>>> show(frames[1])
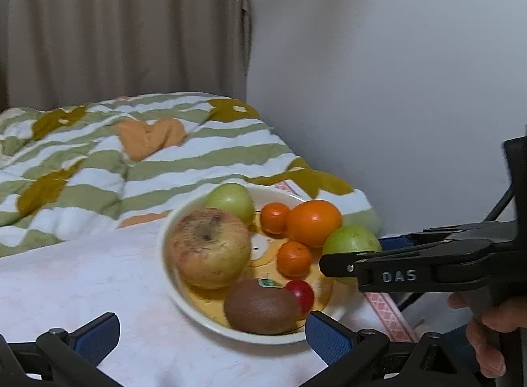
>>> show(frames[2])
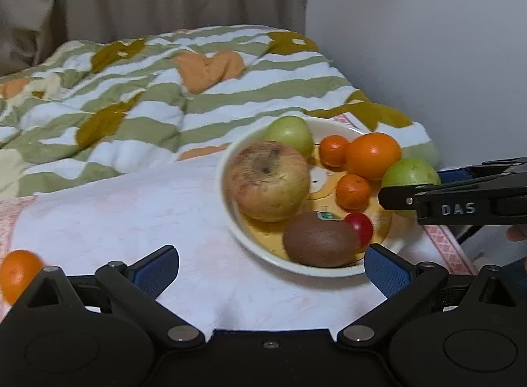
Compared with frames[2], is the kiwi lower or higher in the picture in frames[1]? lower
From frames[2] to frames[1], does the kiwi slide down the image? yes
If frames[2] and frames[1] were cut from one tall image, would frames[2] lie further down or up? down
